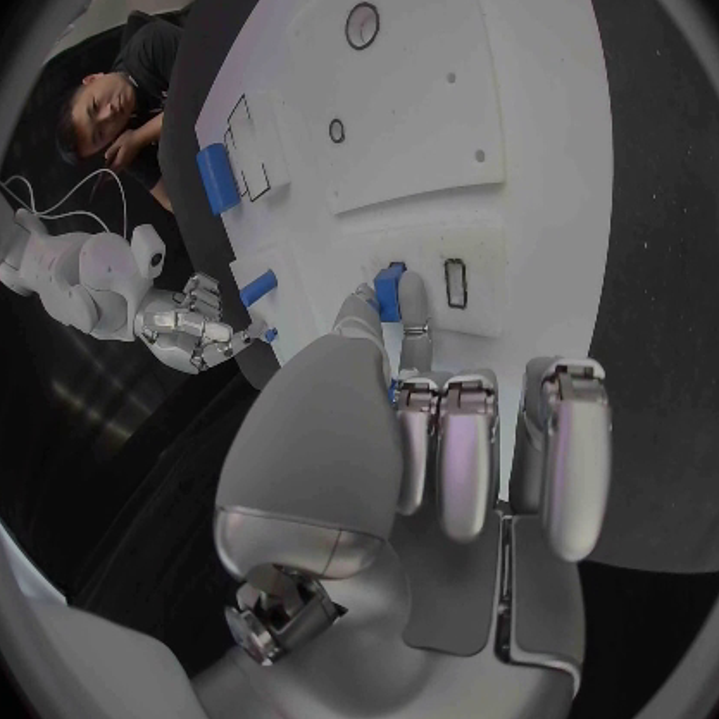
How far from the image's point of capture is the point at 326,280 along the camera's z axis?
7.58 inches

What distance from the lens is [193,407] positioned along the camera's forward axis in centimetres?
105.7

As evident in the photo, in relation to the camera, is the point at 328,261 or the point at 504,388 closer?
the point at 504,388

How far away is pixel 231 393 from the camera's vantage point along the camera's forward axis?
1.128 metres

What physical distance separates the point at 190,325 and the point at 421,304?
23.3cm

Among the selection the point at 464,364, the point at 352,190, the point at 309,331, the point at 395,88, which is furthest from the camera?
the point at 309,331

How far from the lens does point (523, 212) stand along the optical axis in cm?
8.2

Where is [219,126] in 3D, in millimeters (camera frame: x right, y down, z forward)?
(-159, -201, 182)

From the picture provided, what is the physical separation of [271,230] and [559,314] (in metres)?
0.239

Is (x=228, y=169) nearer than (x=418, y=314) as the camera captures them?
No

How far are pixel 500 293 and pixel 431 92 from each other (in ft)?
0.280

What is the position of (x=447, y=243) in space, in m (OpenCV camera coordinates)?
(0.044, -0.047, 0.107)

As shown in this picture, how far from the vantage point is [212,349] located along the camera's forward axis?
27.1cm

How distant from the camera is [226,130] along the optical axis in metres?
0.180

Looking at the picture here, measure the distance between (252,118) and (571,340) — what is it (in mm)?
239

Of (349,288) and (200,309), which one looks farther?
(200,309)

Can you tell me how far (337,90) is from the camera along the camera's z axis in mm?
97

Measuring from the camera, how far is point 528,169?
0.234 feet

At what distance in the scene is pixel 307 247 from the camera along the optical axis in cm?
18.7

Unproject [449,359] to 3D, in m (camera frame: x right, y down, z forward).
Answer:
(0.063, 0.000, 0.156)

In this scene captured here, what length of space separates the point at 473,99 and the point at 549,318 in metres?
0.093

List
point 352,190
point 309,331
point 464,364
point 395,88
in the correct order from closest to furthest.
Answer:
point 395,88, point 352,190, point 464,364, point 309,331

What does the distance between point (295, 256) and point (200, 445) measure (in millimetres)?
1123
